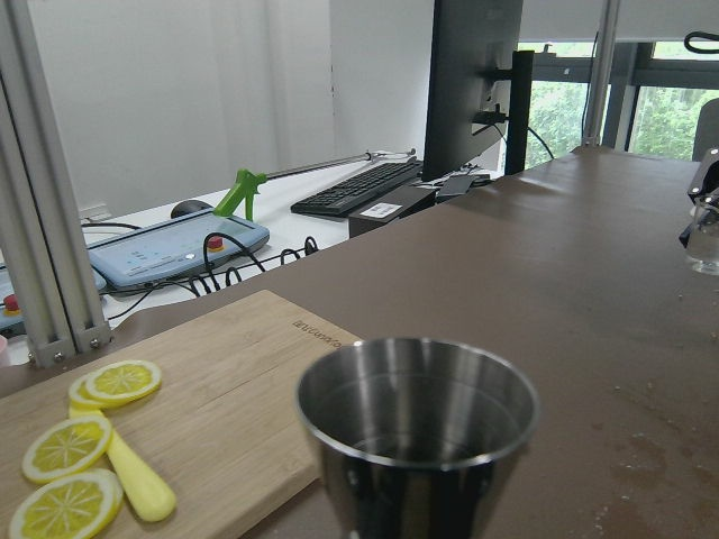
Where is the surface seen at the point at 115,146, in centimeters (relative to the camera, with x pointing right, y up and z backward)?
(-110.0, 56.6, -234.5)

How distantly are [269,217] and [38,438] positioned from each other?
82.4 centimetres

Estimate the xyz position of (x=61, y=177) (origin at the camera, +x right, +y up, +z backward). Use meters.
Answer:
(-0.254, 0.080, -0.444)

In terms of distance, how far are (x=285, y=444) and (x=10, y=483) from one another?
0.590 ft

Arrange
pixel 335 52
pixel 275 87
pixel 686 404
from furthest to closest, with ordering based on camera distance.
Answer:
pixel 275 87 > pixel 335 52 > pixel 686 404

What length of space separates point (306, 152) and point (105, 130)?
0.886m

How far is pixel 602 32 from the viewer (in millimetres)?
1143

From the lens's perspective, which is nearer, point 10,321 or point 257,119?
point 10,321

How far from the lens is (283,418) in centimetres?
39.4

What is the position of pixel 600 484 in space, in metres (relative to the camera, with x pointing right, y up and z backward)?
(0.162, -0.143, -0.352)

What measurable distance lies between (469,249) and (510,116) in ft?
1.524

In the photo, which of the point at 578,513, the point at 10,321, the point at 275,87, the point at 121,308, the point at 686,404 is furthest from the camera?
the point at 275,87

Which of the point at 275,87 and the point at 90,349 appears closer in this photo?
the point at 90,349

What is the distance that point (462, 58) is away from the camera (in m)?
0.909

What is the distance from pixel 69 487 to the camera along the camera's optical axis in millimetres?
326

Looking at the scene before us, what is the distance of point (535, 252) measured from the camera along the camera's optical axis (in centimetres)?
71.0

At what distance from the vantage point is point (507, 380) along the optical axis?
23.4 cm

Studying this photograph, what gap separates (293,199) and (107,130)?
1.473m

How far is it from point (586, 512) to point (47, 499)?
33.7 cm

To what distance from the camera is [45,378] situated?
18.25 inches

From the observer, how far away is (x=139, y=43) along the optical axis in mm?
2300

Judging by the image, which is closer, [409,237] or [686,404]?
[686,404]

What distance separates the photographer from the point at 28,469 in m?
0.344
